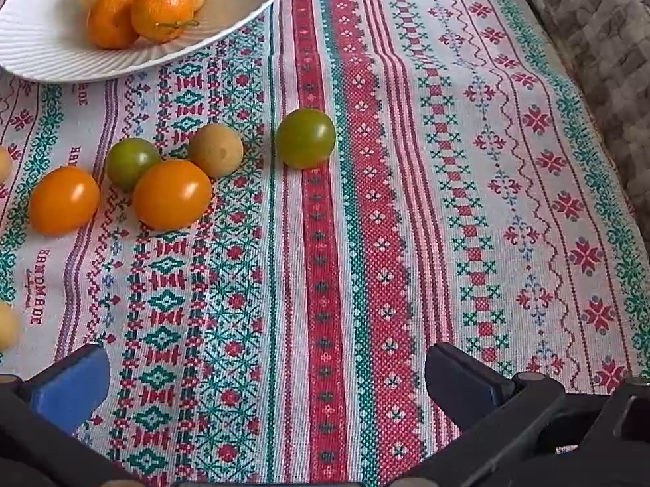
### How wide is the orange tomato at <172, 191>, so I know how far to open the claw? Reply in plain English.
About 3.4 centimetres, judging by the image.

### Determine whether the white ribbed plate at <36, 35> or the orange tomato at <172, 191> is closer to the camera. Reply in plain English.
Going with the orange tomato.

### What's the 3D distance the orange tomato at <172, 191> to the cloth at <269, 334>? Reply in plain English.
Around 7.6 centimetres.

